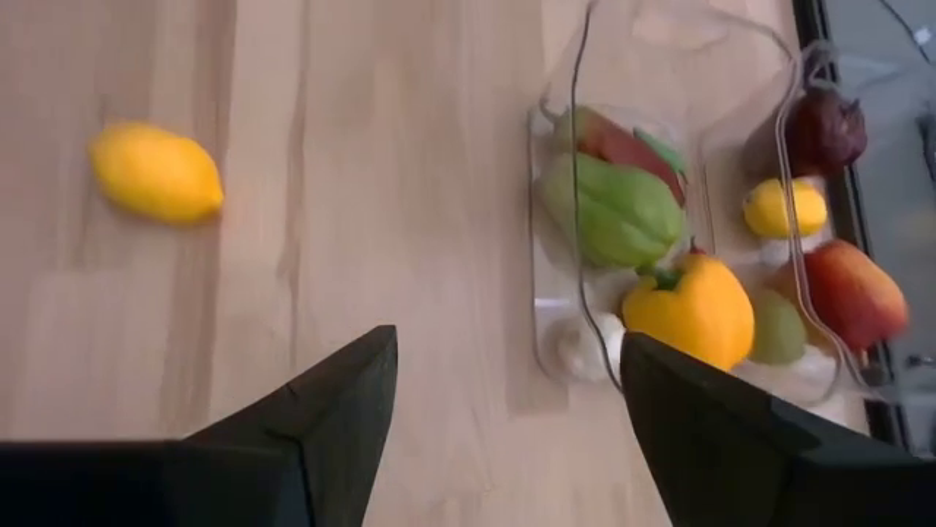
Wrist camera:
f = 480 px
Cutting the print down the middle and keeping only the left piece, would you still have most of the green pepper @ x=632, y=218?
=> no
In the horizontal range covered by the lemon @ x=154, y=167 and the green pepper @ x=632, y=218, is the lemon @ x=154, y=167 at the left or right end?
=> left
